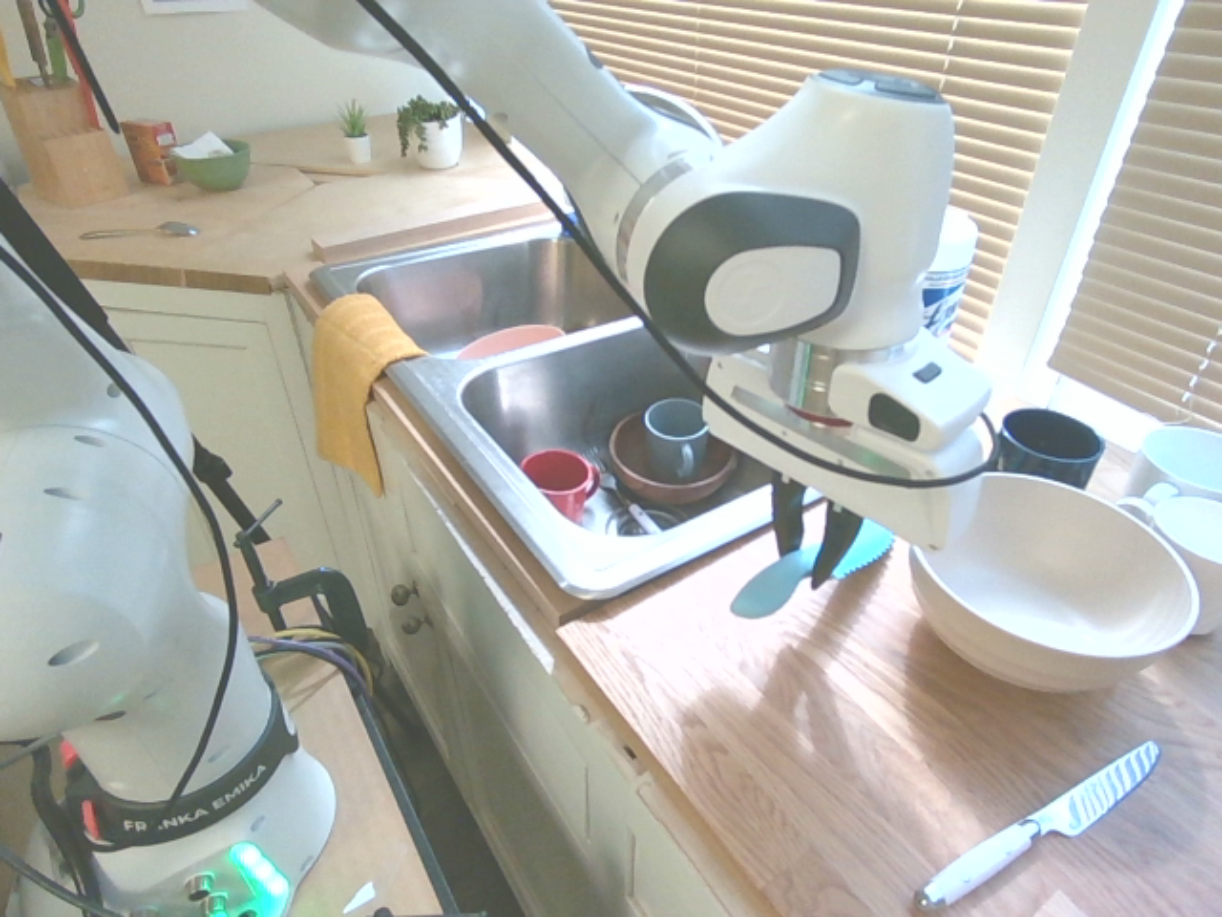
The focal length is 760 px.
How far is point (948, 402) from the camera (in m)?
0.412
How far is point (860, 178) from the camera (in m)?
0.363
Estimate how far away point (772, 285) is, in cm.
36.5
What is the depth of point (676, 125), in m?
0.430
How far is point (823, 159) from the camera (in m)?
0.358
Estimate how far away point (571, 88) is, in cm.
40.6
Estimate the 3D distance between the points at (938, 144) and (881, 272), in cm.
6.4
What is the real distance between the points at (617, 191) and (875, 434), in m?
0.200
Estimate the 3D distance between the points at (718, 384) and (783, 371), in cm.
9.2
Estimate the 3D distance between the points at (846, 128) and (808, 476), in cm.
22.8
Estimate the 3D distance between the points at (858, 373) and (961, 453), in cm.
7.4
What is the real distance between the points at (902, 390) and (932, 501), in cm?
7.0
